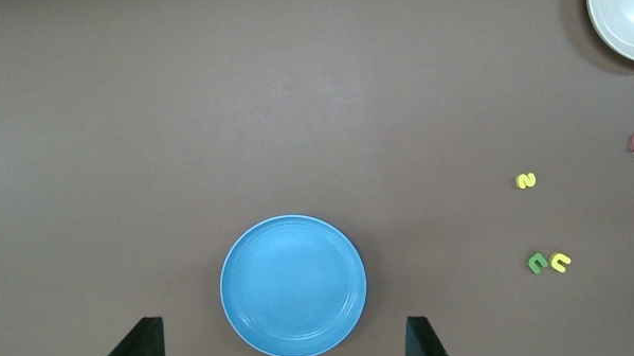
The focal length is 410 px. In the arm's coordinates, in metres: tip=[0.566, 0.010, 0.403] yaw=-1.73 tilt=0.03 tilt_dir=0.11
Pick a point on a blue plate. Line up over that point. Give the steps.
Blue plate: pixel (293, 286)
Going straight down, the gripper lands at: (308, 198)
Error right in the image ≈ -0.023 m
Error up in the image ≈ -0.122 m
Image right, in the arm's axes = (cos(yaw), sin(yaw)) = (cos(-1.73), sin(-1.73)) = (-0.159, -0.987)
Image up, in the arm's axes = (-sin(yaw), cos(yaw)) = (0.987, -0.159)
Move = error right · image right + error up · image up = -0.023 · (-0.159, -0.987) + (-0.122) · (0.987, -0.159) = (-0.117, 0.042) m
New position = tip + move = (0.566, 0.010) + (-0.117, 0.042) = (0.449, 0.052) m
Length of the move = √((-0.117)² + 0.042²) = 0.124 m
Already lined up (within 0.02 m)? 0.124 ≥ 0.02, so no
